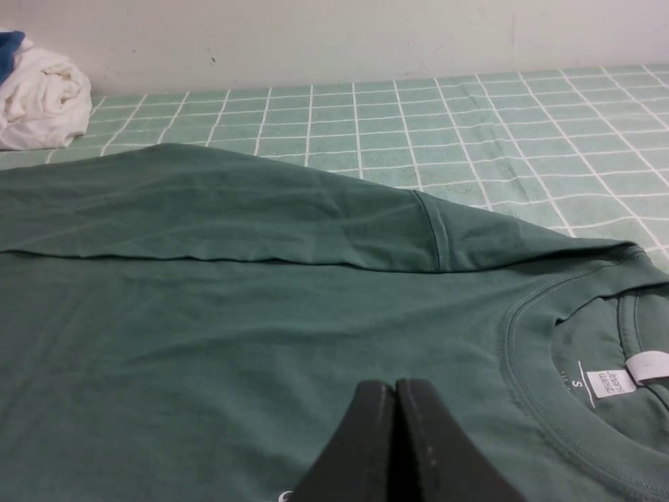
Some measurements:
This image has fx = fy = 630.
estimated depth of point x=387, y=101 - 70 cm
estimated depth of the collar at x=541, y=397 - 30 cm
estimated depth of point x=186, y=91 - 76 cm
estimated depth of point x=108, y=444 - 31 cm
